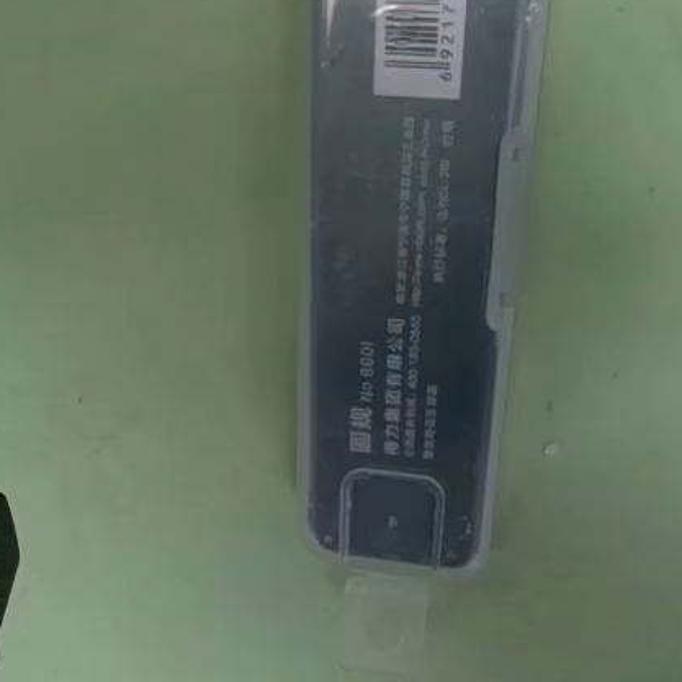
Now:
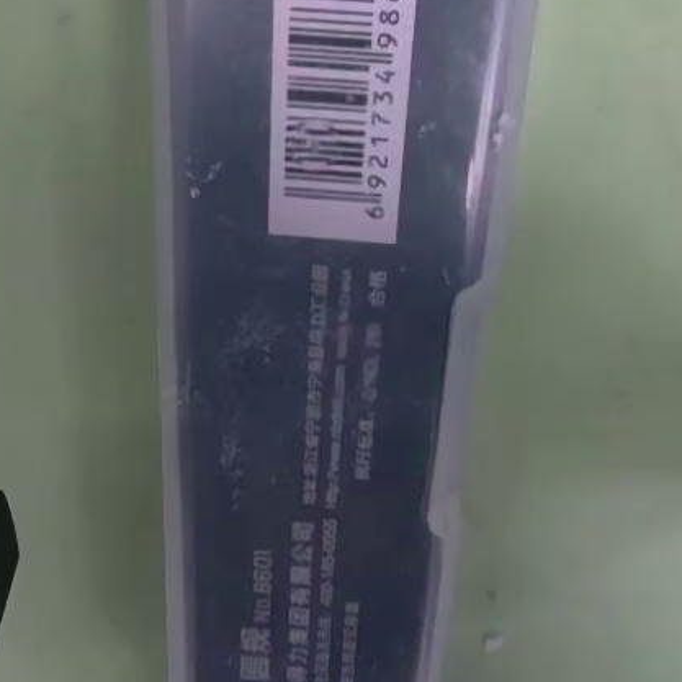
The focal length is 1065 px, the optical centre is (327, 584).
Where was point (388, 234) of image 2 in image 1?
[454, 92]
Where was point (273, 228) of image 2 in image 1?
[377, 90]
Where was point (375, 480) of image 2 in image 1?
[447, 283]
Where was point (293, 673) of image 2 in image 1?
[388, 446]
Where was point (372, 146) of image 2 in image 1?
[443, 28]
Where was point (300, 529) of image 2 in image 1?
[393, 323]
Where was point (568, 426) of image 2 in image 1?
[606, 260]
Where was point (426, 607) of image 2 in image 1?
[486, 391]
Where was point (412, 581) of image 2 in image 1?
[476, 368]
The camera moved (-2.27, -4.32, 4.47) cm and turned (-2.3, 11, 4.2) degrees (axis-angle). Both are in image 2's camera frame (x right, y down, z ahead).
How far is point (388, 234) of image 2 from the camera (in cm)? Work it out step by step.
In image 1: (454, 92)
Lens distortion: small
With the camera's turn undone = (454, 92) rotated by (2.3, -11, -4.2) degrees = (211, 39)
Shift in y = 39 - 234 = -195 px
Pixels from centre = 39 - 584 = -545 px
Depth = (focal length * move down - pixels from centre * move ahead) / shift = (1065 * (-4.32) - (-545) * 4.47) / (-195) = (-4600.8 - (-2436.15)) / (-195) = -2164.65 / (-195) = 11.1 cm
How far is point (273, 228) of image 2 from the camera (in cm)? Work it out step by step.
In image 1: (377, 90)
Lens distortion: small
With the camera's turn undone = (377, 90) rotated by (2.3, -11, -4.2) degrees = (131, 35)
Shift in y = 35 - 228 = -193 px
Pixels from centre = 35 - 584 = -549 px
Depth = (focal length * move down - pixels from centre * move ahead) / shift = (1065 * (-4.32) - (-549) * 4.47) / (-193) = (-4600.8 - (-2454.03)) / (-193) = -2146.77 / (-193) = 11.1 cm
